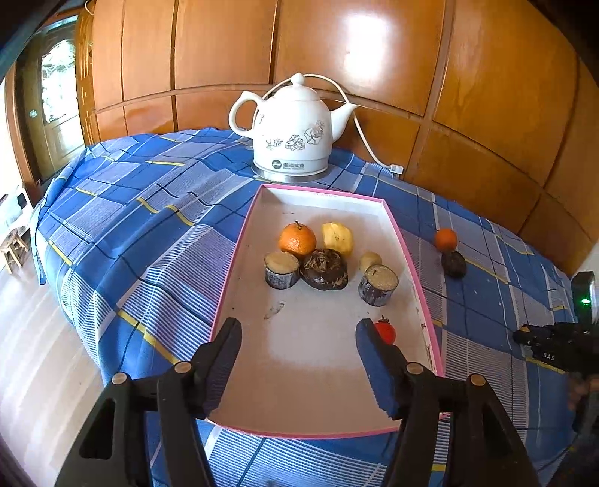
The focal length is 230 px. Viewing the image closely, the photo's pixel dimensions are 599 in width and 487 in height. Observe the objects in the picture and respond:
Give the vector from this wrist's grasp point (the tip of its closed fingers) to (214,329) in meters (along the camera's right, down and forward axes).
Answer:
(-0.064, 0.018, 0.033)

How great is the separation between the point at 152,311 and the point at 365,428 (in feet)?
0.692

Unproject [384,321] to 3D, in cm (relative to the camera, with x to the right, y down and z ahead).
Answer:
(7.7, 5.4, 19.0)

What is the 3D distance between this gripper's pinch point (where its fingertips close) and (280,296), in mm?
96

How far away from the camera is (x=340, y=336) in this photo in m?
0.200

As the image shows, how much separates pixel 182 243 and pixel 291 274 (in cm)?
14.6

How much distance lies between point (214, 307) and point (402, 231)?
0.943 feet

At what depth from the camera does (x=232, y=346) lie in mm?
99

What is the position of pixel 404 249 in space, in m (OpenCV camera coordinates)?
(0.128, -0.014, 0.254)

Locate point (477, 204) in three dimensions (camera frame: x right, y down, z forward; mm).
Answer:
(463, -147, 447)

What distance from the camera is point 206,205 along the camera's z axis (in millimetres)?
329

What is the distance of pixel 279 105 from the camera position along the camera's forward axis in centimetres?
32.2

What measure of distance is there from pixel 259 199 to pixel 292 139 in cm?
12.6

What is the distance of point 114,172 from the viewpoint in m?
0.424

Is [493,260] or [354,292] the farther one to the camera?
[493,260]

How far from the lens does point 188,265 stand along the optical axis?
0.226 meters

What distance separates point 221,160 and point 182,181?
105 millimetres

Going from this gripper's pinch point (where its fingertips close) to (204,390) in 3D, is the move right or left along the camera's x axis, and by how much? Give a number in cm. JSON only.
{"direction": "left", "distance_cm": 3.1}

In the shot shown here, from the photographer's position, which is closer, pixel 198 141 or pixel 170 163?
pixel 170 163

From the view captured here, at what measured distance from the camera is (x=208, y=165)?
408 millimetres

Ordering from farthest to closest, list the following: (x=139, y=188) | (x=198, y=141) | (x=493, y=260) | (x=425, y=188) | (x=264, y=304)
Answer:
(x=198, y=141) > (x=425, y=188) > (x=139, y=188) > (x=493, y=260) > (x=264, y=304)

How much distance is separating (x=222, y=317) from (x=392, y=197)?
1.220 ft

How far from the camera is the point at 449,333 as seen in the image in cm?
21.3

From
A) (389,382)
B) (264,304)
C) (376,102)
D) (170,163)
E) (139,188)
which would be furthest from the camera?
(170,163)

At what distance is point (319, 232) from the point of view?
0.299m

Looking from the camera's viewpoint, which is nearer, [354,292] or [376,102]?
[354,292]

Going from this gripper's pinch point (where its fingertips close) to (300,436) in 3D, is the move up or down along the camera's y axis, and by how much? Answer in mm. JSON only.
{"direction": "down", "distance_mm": 78}
